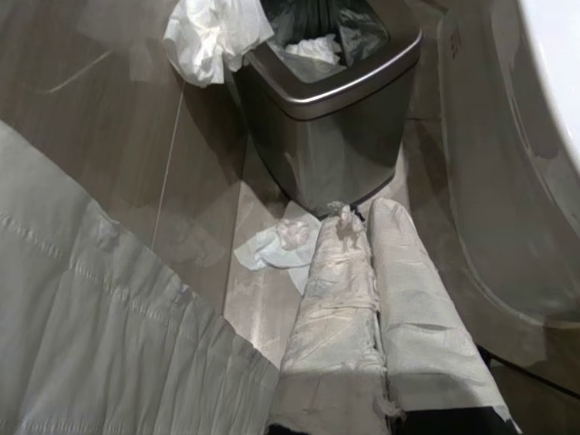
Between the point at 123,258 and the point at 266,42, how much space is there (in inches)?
15.34

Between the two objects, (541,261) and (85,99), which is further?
(541,261)

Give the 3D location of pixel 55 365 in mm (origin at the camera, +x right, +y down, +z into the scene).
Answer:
(-80, 50, 174)

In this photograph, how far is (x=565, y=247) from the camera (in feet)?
1.355

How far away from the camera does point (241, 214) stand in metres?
0.797

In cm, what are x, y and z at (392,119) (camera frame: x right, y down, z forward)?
(12.4, -11.8, 61.3)

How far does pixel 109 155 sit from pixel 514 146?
1.166ft

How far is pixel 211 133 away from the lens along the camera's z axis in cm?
66.2

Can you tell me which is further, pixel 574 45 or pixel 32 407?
pixel 574 45

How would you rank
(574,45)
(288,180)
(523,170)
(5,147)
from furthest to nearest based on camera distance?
1. (288,180)
2. (523,170)
3. (574,45)
4. (5,147)

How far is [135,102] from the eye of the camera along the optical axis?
44.2 cm

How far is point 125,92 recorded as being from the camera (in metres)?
0.425

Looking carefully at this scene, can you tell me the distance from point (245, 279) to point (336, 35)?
1.181ft

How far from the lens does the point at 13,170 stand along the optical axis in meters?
0.147

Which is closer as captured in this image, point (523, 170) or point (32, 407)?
point (32, 407)

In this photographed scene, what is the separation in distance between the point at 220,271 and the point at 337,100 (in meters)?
0.318

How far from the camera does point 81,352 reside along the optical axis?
0.190 m

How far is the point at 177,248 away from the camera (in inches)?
21.75

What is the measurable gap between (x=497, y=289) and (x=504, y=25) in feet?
1.309

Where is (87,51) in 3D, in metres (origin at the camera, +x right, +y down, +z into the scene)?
(-0.141, -0.116, 0.367)

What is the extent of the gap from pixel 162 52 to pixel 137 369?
13.47 inches

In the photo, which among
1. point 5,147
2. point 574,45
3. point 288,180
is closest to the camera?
point 5,147

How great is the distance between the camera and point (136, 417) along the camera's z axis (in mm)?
242
